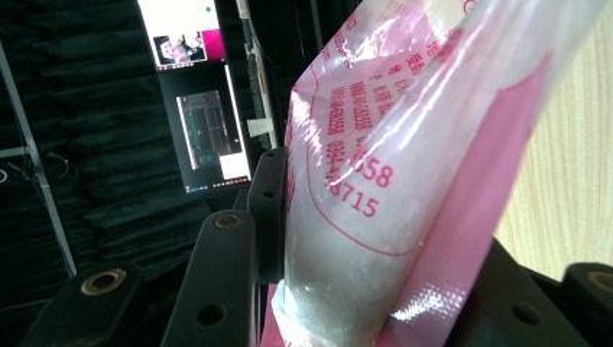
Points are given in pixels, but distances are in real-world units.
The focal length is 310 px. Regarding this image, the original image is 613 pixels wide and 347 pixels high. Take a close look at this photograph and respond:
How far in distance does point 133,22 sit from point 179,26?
455 mm

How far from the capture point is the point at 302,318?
0.08 metres

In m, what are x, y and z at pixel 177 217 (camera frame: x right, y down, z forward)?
(-0.943, 0.330, 2.306)

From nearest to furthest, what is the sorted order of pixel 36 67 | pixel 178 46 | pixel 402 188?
1. pixel 402 188
2. pixel 178 46
3. pixel 36 67

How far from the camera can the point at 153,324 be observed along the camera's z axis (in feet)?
0.20

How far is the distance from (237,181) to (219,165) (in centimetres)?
15.7

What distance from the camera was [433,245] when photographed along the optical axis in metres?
0.06

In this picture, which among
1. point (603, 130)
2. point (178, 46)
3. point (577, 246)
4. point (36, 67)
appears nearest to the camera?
point (603, 130)

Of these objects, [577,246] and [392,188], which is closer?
[392,188]

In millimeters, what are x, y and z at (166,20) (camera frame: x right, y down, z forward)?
(-836, -923, 1885)

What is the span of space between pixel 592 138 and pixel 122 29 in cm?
254.4

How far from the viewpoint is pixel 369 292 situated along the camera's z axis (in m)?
0.07

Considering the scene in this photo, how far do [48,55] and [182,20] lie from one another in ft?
3.31

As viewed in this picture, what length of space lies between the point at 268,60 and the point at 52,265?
7.465ft

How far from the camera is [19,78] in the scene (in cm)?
209.3

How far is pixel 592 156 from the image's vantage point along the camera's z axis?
0.20 m

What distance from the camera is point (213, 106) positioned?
1.96m

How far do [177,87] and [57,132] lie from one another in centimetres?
98.8

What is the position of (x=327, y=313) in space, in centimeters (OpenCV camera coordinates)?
(0.5, 3.3, 7.4)

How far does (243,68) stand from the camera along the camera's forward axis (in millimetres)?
1957

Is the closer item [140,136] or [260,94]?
[260,94]

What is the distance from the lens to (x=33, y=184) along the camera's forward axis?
2191 millimetres

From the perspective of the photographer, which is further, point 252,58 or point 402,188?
point 252,58
